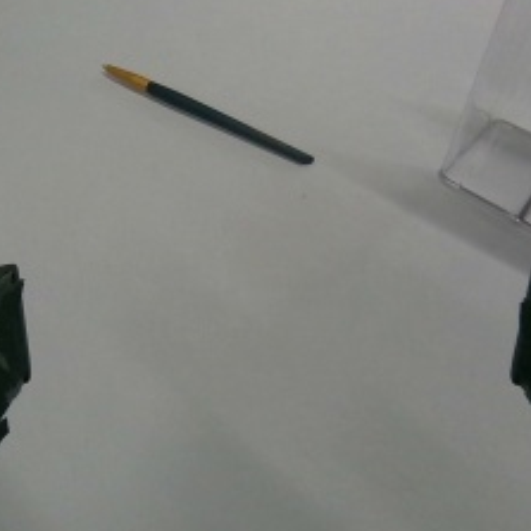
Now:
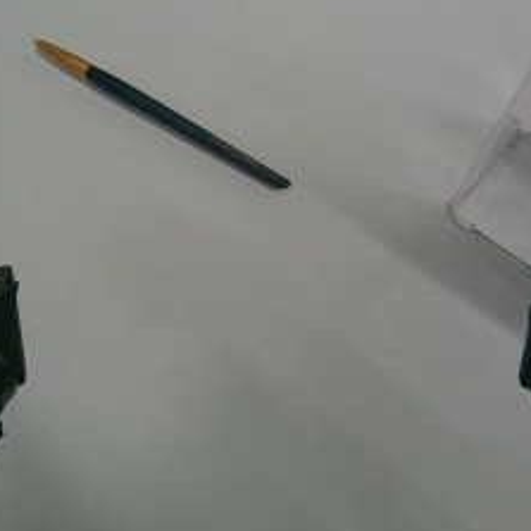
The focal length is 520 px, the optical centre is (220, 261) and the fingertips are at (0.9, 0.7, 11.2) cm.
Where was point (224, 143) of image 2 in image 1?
[260, 132]
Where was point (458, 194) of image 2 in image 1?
[445, 163]
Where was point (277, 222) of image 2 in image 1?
[303, 190]
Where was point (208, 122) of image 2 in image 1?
[247, 119]
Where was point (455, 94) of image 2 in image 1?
[439, 95]
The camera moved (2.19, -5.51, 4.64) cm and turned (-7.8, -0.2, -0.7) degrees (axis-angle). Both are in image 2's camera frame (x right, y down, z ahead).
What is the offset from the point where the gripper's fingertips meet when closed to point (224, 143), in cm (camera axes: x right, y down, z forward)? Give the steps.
Same point in image 1: (260, 132)
Lens distortion: small
With the camera's turn undone = (260, 132) rotated by (7.8, 0.2, 0.7) degrees = (266, 54)
Parallax in y = 54 - 143 = -89 px
Pixels from centre = 54 - 261 = -207 px
Depth = (focal length × move down - pixels from centre × move ahead) / parallax = (520 × (-5.51) - (-207) × 4.64) / (-89) = (-2865.2 - (-960.48)) / (-89) = -1904.72 / (-89) = 21.4 cm
Right of the camera = (x - centre x) × depth / focal length = (224 - 220) × 21.4 / 520 = 0.2 cm
Down from the camera = (y - centre y) × depth / focal length = (143 - 261) × 21.4 / 520 = -4.9 cm
Offset = (right, down, depth) - fingertips = (0.2, -4.9, 21.4) - (0.9, 0.7, 11.2) = (-0.7, -5.6, 10.2) cm
If I closed now, would that point be between the fingertips? no
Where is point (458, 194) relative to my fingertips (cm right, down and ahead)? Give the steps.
Same point in image 1: (445, 163)
Lens distortion: small
With the camera's turn undone = (445, 163) rotated by (7.8, 0.2, 0.7) degrees = (457, 90)
Parallax in y = 90 - 194 = -104 px
Pixels from centre = 90 - 261 = -171 px
Depth = (focal length × move down - pixels from centre × move ahead) / parallax = (520 × (-5.51) - (-171) × 4.64) / (-104) = (-2865.2 - (-793.44)) / (-104) = -2071.76 / (-104) = 19.9 cm
Right of the camera = (x - centre x) × depth / focal length = (458 - 220) × 19.9 / 520 = 9.1 cm
Down from the camera = (y - centre y) × depth / focal length = (194 - 261) × 19.9 / 520 = -2.6 cm
Offset = (right, down, depth) - fingertips = (9.1, -2.6, 19.9) - (0.9, 0.7, 11.2) = (8.2, -3.3, 8.7) cm
If I closed now, would that point be between the fingertips? no
